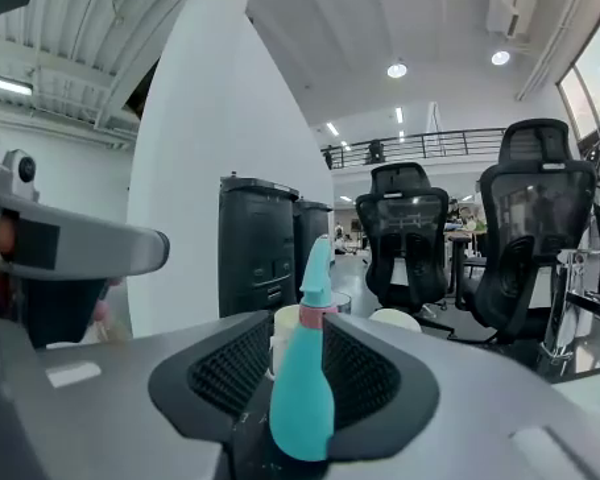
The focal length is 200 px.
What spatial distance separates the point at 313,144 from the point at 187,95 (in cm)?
318.7

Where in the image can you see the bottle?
[303, 393]

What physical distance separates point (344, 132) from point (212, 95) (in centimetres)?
691.9

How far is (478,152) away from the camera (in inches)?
149.82

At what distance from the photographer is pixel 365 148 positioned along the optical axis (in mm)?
5558

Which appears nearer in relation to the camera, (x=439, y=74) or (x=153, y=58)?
(x=153, y=58)

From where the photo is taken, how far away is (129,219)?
1.654 feet

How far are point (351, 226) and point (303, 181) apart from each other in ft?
13.106

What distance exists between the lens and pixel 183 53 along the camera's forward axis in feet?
1.404

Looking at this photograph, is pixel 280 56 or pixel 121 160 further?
pixel 280 56

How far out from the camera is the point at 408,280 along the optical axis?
1009 mm

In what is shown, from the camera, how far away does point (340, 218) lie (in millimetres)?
6661

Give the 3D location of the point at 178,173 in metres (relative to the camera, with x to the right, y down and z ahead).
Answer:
(-0.349, -0.185, 0.499)

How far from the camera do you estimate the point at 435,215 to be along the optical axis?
2.845 ft

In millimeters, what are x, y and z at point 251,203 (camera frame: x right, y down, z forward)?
(-250, -183, 988)

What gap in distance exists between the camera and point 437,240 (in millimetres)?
926

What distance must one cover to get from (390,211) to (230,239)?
0.839m

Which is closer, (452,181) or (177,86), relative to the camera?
(177,86)
